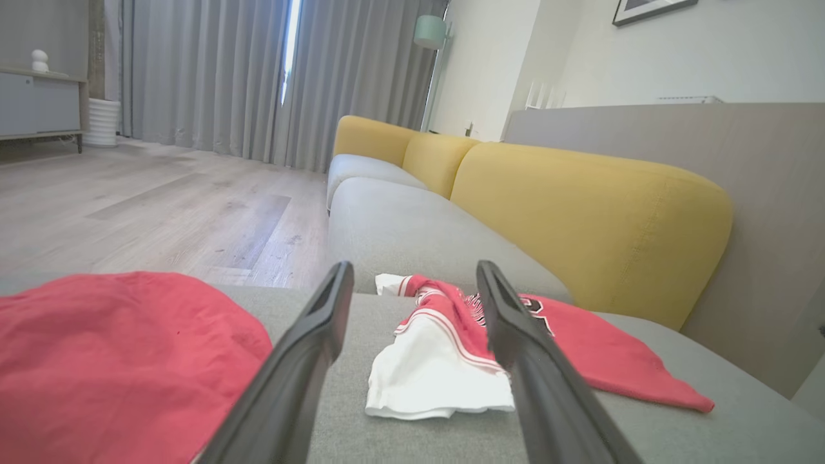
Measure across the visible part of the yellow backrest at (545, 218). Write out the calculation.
True size ~ 108.4 cm
Edges: (451, 197), (719, 258)
Size in the image = sqrt((719 - 451)**2 + (258 - 197)**2) = 275 px
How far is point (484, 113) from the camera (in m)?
2.129
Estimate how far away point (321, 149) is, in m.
3.416
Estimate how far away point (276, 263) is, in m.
1.247
